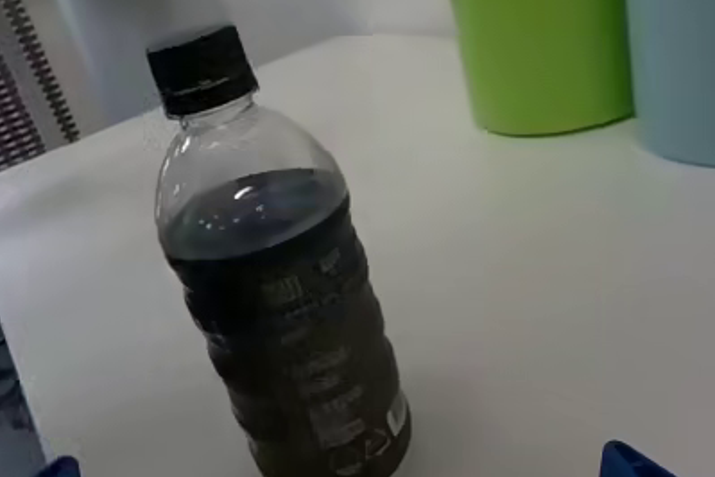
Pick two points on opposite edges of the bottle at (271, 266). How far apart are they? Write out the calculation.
Actual span ≈ 6.3 cm
Edges: (185, 291), (359, 241)
Span in the image = √((359 - 185)² + (291 - 241)²) = 181 px
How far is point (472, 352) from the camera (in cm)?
34.1
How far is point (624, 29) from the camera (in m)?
0.497
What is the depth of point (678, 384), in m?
0.289
